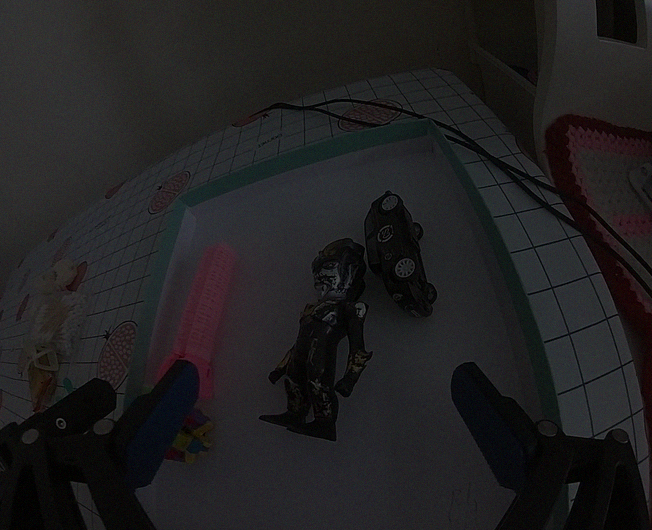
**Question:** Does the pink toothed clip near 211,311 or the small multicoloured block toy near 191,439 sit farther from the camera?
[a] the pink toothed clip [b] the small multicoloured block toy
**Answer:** a

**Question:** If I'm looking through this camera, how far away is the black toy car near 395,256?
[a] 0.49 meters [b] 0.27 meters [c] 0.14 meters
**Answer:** c

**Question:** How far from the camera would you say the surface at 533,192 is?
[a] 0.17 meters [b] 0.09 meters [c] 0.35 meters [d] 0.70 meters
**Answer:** a

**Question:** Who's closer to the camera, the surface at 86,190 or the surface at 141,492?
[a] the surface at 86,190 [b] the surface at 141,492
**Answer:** b

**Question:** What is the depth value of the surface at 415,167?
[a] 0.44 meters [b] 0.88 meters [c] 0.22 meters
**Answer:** c

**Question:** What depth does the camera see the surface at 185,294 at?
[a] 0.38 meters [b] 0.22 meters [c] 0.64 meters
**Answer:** b

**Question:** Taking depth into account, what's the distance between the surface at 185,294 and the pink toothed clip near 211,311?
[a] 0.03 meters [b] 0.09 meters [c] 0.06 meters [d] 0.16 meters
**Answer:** c

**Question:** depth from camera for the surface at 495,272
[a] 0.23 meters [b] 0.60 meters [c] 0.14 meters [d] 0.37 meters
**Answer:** c

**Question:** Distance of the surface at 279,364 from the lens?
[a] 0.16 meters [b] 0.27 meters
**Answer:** a

